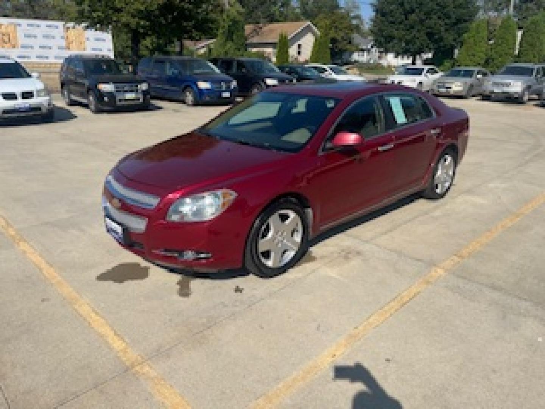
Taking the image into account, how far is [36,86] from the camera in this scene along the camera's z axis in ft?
36.9

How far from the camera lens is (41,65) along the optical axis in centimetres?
3225

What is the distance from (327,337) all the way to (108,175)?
96.1 inches

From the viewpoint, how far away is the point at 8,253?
170 inches

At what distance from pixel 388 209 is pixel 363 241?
3.69ft

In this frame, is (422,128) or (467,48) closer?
(422,128)

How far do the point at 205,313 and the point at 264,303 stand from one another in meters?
0.46

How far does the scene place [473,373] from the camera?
2.81 meters

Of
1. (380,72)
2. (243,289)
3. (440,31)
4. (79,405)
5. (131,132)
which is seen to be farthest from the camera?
(380,72)

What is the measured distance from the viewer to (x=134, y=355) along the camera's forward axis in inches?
115

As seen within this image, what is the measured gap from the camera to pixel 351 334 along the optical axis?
316 cm

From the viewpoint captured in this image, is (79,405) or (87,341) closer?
(79,405)

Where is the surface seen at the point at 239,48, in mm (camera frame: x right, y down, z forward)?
(-2696, -12823, 37562)

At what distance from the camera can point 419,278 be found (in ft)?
12.9

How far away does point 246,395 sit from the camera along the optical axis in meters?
2.62

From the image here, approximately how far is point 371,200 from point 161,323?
2.50 metres

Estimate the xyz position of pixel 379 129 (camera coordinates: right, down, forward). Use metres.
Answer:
(1.09, -0.77, 4.69)

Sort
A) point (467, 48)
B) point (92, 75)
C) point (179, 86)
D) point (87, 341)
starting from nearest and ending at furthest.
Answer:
point (87, 341) → point (92, 75) → point (179, 86) → point (467, 48)

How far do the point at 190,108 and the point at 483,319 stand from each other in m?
13.9

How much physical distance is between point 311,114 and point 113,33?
2083cm

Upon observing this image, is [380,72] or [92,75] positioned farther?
[380,72]

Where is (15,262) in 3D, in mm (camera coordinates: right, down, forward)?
(-2343, 526, 4156)

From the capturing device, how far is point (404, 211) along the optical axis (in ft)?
18.3
